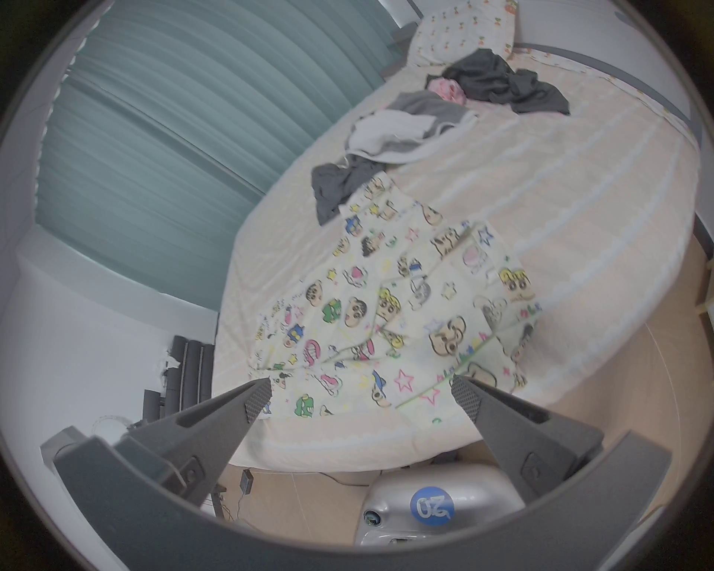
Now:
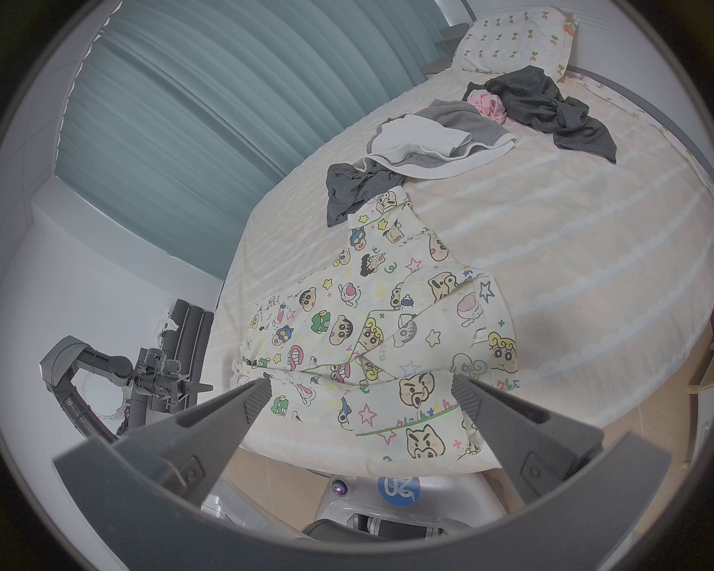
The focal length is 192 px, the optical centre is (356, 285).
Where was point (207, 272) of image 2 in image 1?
[200, 305]
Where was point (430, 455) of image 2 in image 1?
hidden
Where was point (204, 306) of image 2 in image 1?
[202, 340]
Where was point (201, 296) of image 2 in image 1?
[198, 330]
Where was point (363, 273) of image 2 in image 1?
[365, 254]
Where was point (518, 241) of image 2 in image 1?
[501, 193]
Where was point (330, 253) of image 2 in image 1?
[327, 247]
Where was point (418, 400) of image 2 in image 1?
[453, 346]
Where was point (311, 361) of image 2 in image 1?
[330, 350]
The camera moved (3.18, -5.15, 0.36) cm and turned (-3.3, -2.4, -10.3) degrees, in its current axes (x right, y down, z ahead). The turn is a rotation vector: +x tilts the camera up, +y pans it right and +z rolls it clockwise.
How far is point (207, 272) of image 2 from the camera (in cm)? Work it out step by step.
In image 1: (200, 305)
Lens distortion: too large to triangulate
Depth by eye ≈ 200.3 cm
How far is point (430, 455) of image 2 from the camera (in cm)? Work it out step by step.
In image 1: hidden, so can't triangulate
Depth by eye ≈ 14.0 cm
